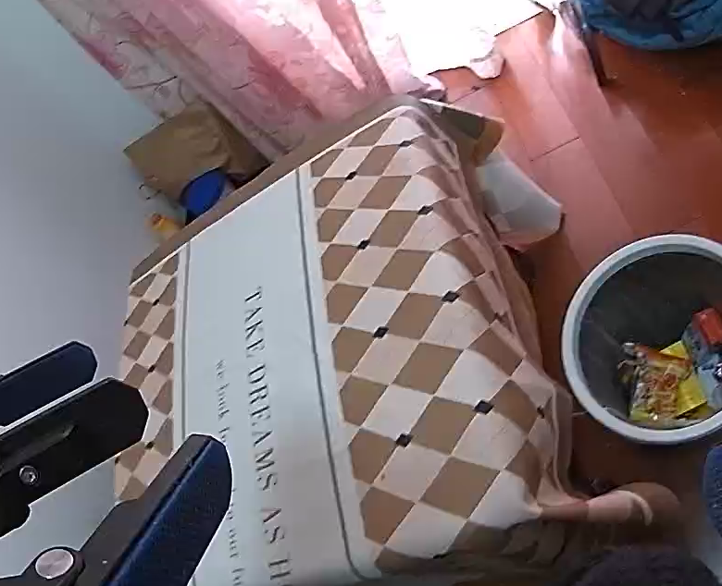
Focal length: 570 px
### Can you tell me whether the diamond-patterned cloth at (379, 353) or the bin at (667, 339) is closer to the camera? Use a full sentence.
Of the diamond-patterned cloth at (379, 353) and the bin at (667, 339), the shallower in depth is the diamond-patterned cloth.

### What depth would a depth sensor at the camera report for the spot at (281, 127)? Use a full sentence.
From the look of it, the spot at (281, 127) is 1260 millimetres from the camera.

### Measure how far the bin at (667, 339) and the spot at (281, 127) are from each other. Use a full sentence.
Going straight from the bin at (667, 339) to the spot at (281, 127) covers 928 millimetres.

